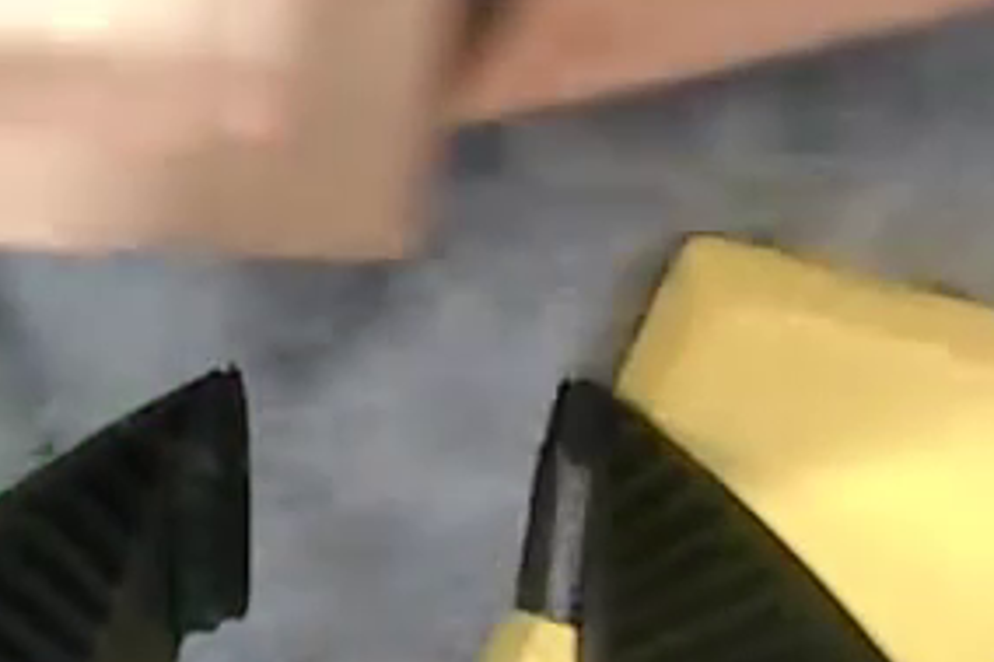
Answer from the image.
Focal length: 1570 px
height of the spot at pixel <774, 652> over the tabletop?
3.3 cm
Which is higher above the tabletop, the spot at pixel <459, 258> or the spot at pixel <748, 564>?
the spot at pixel <748, 564>
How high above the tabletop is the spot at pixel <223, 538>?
1.7 cm
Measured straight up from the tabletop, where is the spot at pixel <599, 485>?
1.6 cm
